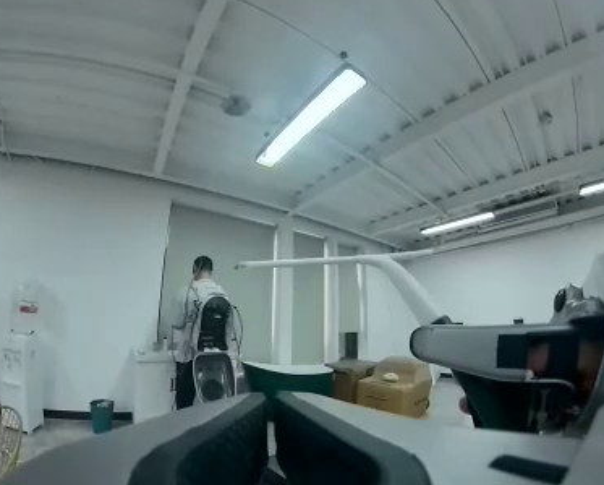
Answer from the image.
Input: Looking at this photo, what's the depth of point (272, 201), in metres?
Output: 3.26
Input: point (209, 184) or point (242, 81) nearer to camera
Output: point (242, 81)
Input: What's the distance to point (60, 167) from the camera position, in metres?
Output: 1.87
